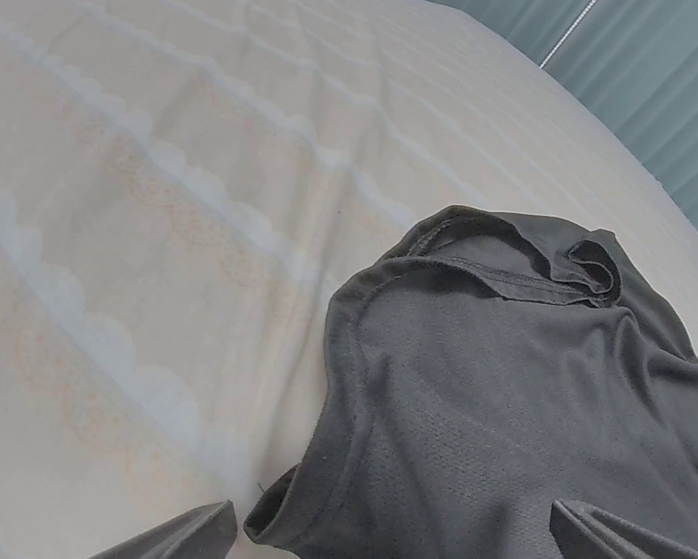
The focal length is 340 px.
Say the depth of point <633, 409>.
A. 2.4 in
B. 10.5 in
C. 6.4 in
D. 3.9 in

C

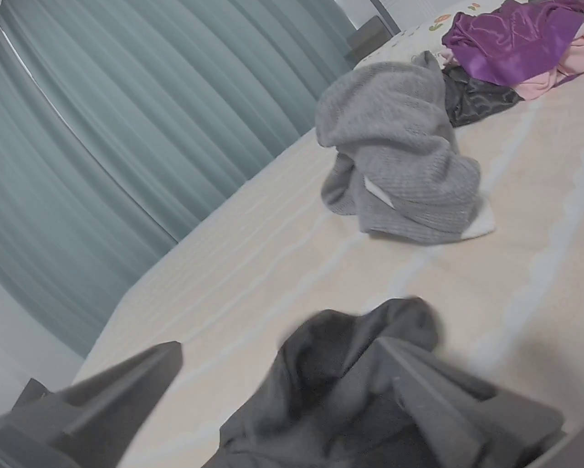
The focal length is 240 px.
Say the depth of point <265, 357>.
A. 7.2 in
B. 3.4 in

A

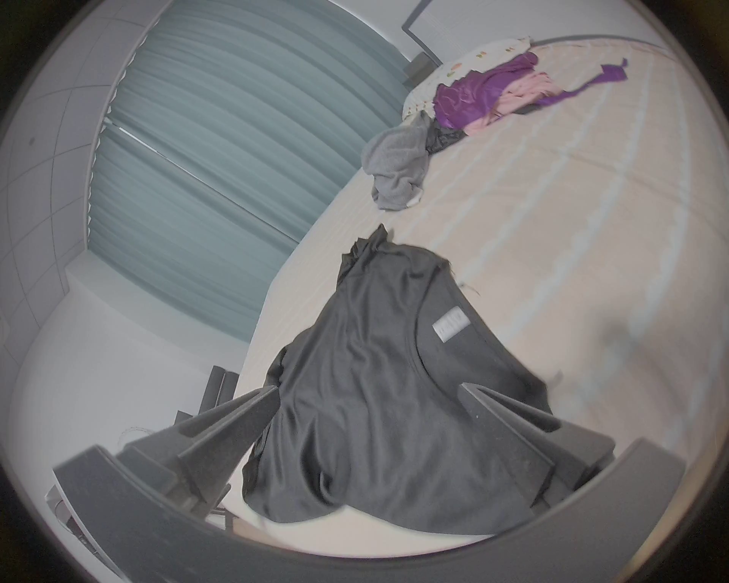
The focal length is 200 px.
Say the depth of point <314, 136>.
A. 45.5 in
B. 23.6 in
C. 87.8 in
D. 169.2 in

A

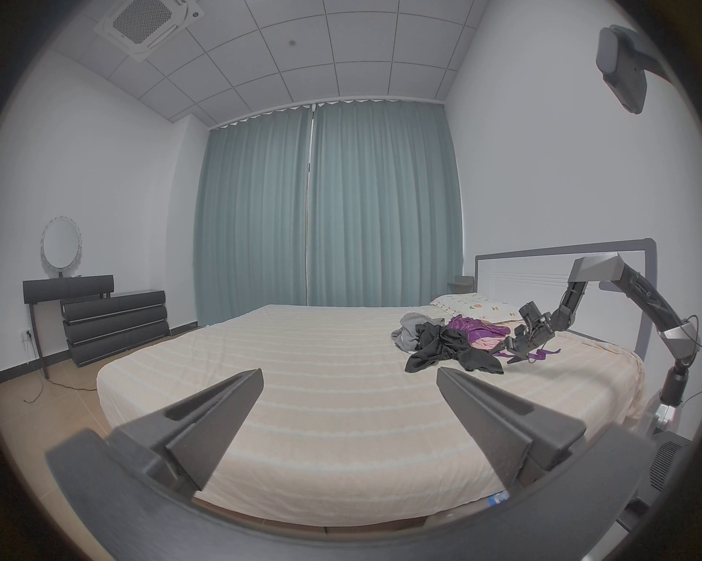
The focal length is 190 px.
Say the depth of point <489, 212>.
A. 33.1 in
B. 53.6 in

B

